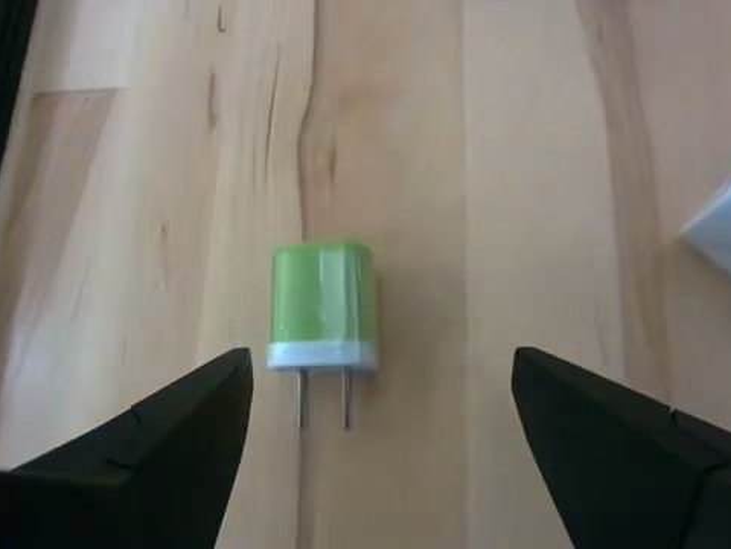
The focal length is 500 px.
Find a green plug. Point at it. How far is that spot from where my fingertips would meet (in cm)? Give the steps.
Where the fingertips would meet: pixel (388, 365), depth ≈ 11.0 cm
Green plug: pixel (325, 313), depth ≈ 12.8 cm
Forward = object depth - fingertip depth = 12.8 - 11.0 = 1.8 cm
Right of the fingertips ≈ -1.5 cm
Down from the fingertips ≈ -1.0 cm
Straight-line distance = √(forward² + right² + down²) = √(1.8² + (-1.5)² + (-1.0)²) = 2.5 cm
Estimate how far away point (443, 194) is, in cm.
16.0
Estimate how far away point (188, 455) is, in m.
0.071
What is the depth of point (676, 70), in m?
0.154
